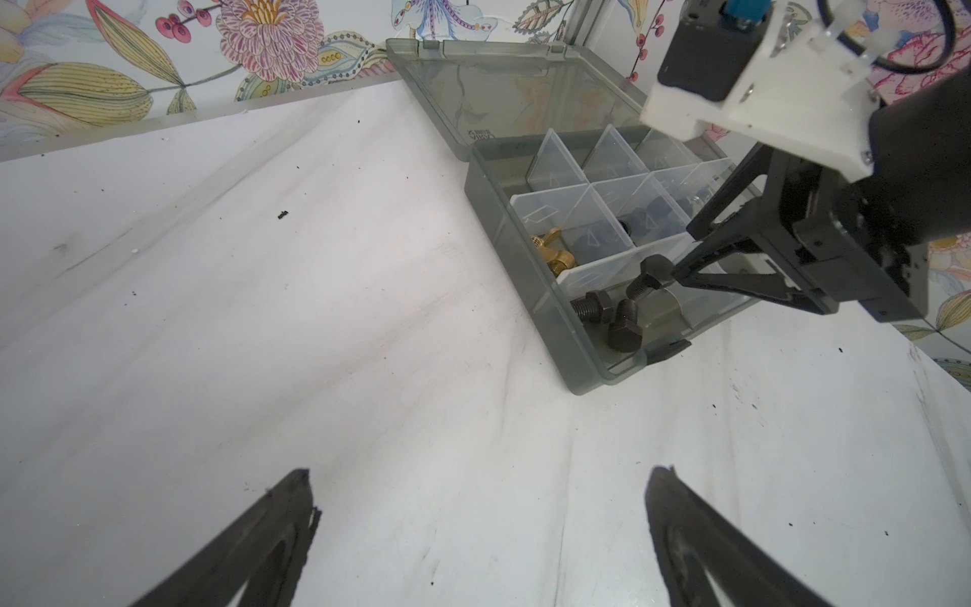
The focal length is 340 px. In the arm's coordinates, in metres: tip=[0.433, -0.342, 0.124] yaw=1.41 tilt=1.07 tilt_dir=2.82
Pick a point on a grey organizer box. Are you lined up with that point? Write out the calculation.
Grey organizer box: pixel (554, 173)
Going straight down, the gripper lands at: (426, 509)
Gap right in the image ≈ 0.087 m
Gap up in the image ≈ 0.237 m
Image right, in the arm's axes = (cos(yaw), sin(yaw)) = (cos(1.41), sin(1.41)) = (0.160, 0.987)
Image up, in the arm's axes = (-sin(yaw), cos(yaw)) = (-0.987, 0.160)
Move = gap right × image right + gap up × image up = 0.087 × (0.160, 0.987) + 0.237 × (-0.987, 0.160) = (-0.220, 0.124) m
Goal = tip + move = (0.433, -0.342) + (-0.220, 0.124) = (0.213, -0.218) m
Distance to move = √((-0.220)² + 0.124²) = 0.253 m
Lined up (within 0.02 m)? 0.253 ≥ 0.02, so no
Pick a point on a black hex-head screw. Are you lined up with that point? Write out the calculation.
Black hex-head screw: pixel (594, 306)
Going straight down, the gripper lands at: (426, 509)
Gap right in the image ≈ 0.115 m
Gap up in the image ≈ 0.125 m
Image right, in the arm's axes = (cos(yaw), sin(yaw)) = (cos(1.41), sin(1.41)) = (0.160, 0.987)
Image up, in the arm's axes = (-sin(yaw), cos(yaw)) = (-0.987, 0.160)
Move = gap right × image right + gap up × image up = 0.115 × (0.160, 0.987) + 0.125 × (-0.987, 0.160) = (-0.105, 0.134) m
Goal = tip + move = (0.433, -0.342) + (-0.105, 0.134) = (0.328, -0.208) m
Distance to move = √((-0.105)² + 0.134²) = 0.170 m
Lined up (within 0.02 m)? 0.170 ≥ 0.02, so no
